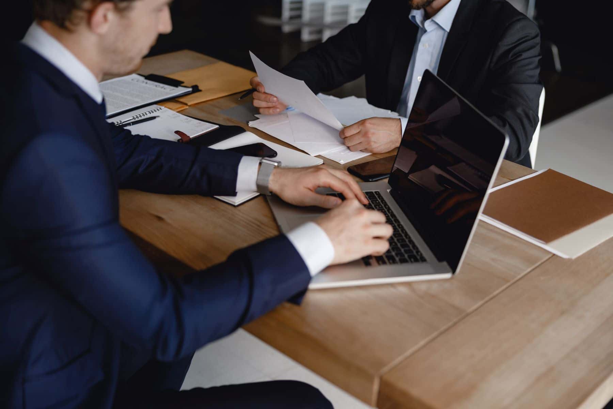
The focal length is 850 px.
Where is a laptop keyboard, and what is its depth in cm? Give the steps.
Pixel: (398, 238)
Edges: (364, 192), (406, 262)
Size in pixels = sqrt((406 - 364)**2 + (262 - 192)**2) = 82 px
Physical size ~ 13.7 cm
Distance from the camera = focal length * physical size / size in pixels = 850 * 13.7 / 82 = 142.0 cm
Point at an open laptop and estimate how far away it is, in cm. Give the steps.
Pixel: (422, 192)
Edges: (347, 286), (481, 115)
Size in pixels = sqrt((481 - 347)**2 + (286 - 115)**2) = 217 px
Physical size ~ 36.4 cm
Distance from the camera = focal length * physical size / size in pixels = 850 * 36.4 / 217 = 142.6 cm
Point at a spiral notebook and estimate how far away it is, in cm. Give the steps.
Pixel: (163, 123)
Edges: (107, 119), (218, 127)
Size in pixels = sqrt((218 - 107)**2 + (127 - 119)**2) = 111 px
Physical size ~ 24.1 cm
Distance from the camera = focal length * physical size / size in pixels = 850 * 24.1 / 111 = 184.5 cm
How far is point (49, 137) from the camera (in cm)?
118.8
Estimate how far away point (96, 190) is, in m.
1.22
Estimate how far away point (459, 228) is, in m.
1.38
